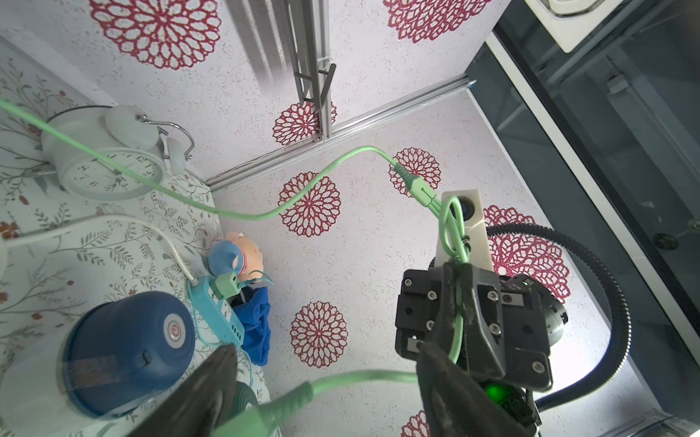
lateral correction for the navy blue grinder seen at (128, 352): left
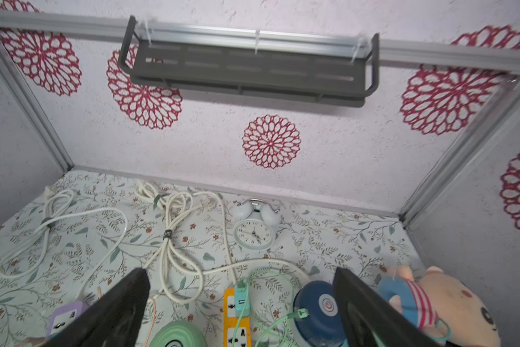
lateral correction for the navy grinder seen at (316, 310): right
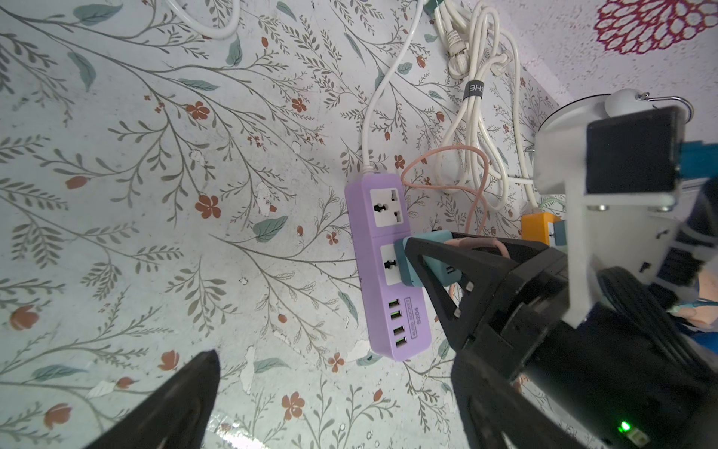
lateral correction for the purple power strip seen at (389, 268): right
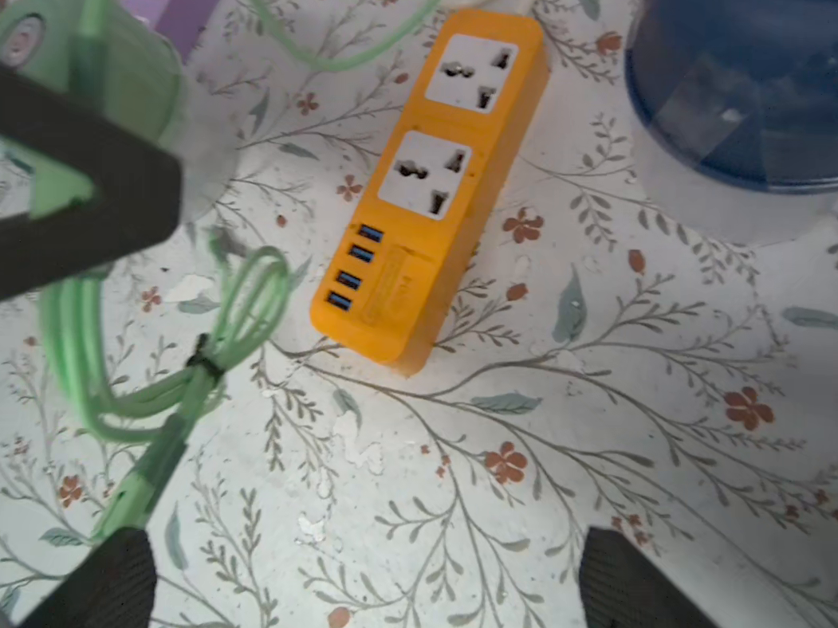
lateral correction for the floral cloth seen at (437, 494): right
